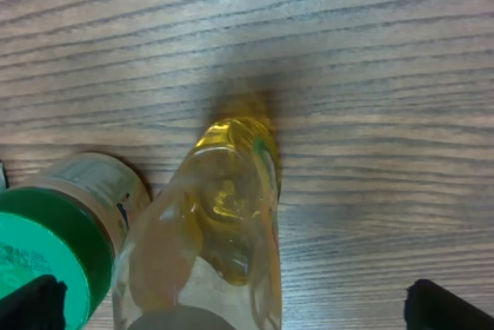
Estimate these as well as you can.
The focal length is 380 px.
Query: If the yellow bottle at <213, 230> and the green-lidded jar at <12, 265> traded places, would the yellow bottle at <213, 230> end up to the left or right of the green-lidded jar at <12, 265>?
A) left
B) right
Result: A
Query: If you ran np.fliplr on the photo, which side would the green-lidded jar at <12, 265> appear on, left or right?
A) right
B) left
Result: A
